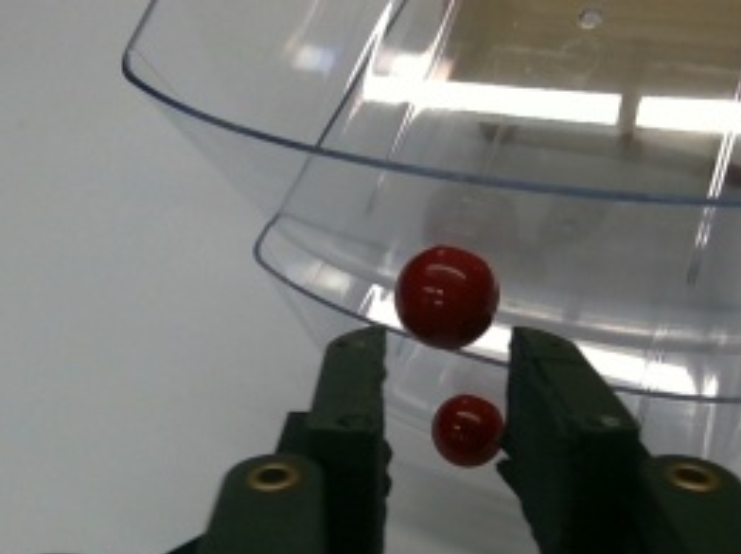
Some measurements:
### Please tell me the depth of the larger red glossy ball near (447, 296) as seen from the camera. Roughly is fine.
11 centimetres

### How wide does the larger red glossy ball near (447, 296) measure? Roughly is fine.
2 centimetres

